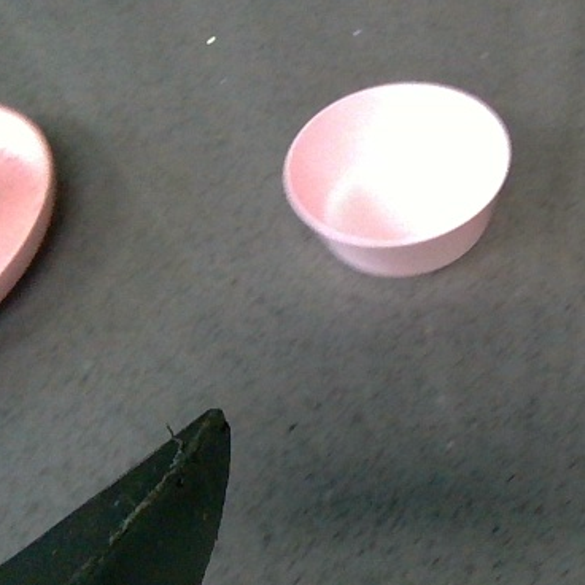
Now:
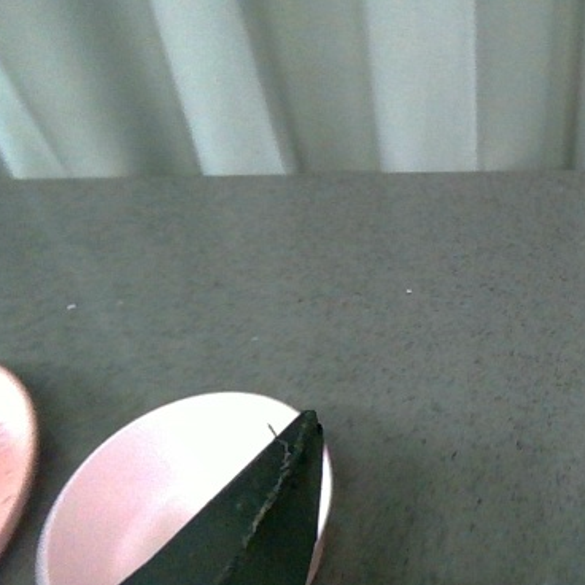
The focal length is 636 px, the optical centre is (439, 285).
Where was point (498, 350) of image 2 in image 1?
[436, 72]
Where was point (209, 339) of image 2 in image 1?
[183, 84]
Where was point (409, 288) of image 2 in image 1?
[357, 30]
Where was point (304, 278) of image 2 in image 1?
[262, 30]
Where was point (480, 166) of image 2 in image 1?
out of view
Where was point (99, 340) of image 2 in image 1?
[86, 94]
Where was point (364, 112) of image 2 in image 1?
out of view
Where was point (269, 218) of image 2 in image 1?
out of view
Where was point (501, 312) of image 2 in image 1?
[440, 43]
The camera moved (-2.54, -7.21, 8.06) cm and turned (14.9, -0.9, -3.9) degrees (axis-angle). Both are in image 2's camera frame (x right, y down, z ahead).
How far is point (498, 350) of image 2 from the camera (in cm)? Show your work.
In image 1: (436, 72)
Lens distortion: small
Corrected for the turn = (436, 72) rotated by (-14.9, 0.9, 3.9) degrees = (454, 245)
Disparity in y = 245 - 350 = -105 px
Pixels from centre = 245 - 285 = -40 px
Depth = (focal length * move down - pixels from centre * move ahead) / disparity = (636 * (-7.21) - (-40) * 8.06) / (-105) = (-4585.56 - (-322.4)) / (-105) = -4263.16 / (-105) = 40.6 cm
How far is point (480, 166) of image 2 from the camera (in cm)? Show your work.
In image 1: out of view, so can't triangulate
Depth ≈ 56.2 cm
